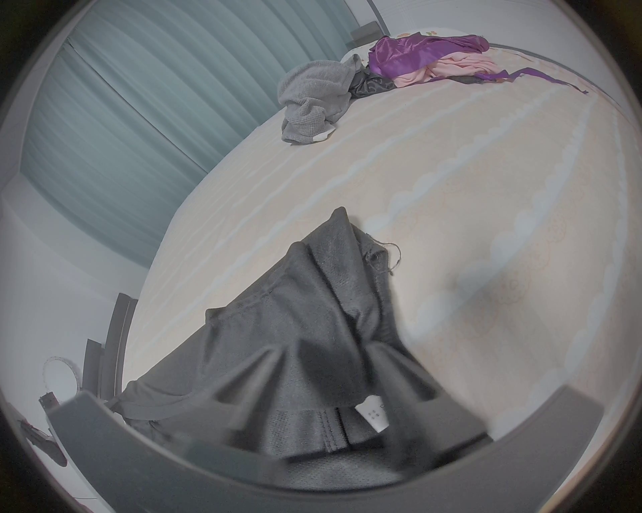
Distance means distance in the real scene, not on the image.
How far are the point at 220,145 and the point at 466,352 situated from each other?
1.651 meters

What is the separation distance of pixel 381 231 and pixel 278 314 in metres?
0.096

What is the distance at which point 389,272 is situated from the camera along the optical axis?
0.355ft

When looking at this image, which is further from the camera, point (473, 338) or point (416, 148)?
point (416, 148)

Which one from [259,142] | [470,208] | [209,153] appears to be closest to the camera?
[470,208]

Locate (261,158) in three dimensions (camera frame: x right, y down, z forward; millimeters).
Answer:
(-147, -238, 379)

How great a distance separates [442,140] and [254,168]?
0.370 m

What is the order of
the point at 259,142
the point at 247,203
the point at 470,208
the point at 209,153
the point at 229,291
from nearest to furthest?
the point at 470,208, the point at 229,291, the point at 247,203, the point at 259,142, the point at 209,153

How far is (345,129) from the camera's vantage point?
24.1 centimetres

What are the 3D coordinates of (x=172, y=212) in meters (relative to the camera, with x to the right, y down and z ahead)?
(-1.461, -0.419, 1.345)

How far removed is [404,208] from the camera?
0.407 ft

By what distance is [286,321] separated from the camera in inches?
4.40

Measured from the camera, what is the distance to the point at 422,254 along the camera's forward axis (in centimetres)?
10.2

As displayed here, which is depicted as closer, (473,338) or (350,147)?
(473,338)

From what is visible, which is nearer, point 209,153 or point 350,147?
point 350,147

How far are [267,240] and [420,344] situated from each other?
0.173 metres

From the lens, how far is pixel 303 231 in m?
0.167

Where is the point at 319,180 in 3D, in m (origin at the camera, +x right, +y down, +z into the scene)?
(-0.004, -0.091, 0.199)

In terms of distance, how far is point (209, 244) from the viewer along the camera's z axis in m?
0.286

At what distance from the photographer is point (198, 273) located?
10.15 inches

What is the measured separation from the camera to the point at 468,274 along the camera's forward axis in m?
0.082

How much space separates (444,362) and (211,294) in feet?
0.816

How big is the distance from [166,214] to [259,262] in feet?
6.277
